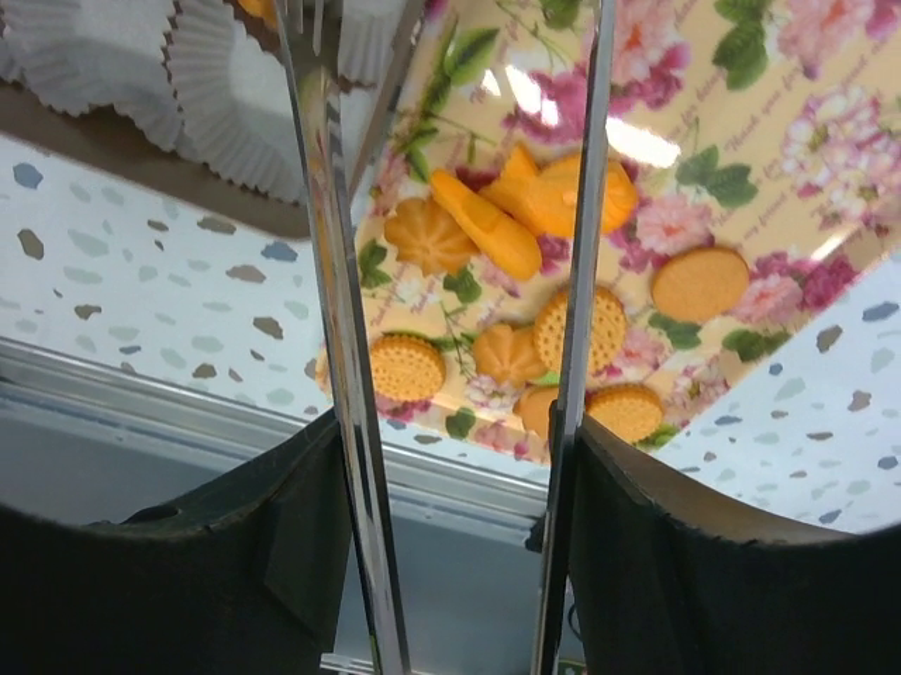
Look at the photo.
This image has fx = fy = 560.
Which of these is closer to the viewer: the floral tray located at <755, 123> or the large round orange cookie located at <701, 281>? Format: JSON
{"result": "floral tray"}
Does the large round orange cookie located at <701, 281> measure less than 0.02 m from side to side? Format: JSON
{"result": false}
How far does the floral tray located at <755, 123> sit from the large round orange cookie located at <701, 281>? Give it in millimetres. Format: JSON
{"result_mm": 73}
